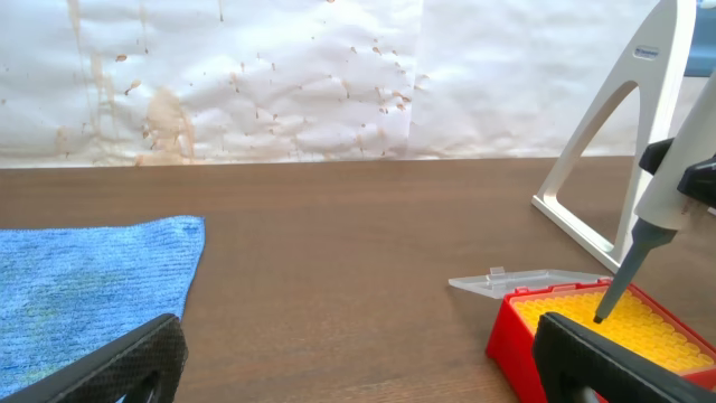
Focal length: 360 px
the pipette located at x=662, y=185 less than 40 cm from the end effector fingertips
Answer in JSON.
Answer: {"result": true}
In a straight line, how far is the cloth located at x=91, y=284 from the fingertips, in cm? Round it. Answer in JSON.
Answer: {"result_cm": 34}
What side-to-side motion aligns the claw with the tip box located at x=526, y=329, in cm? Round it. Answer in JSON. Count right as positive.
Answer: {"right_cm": 12}
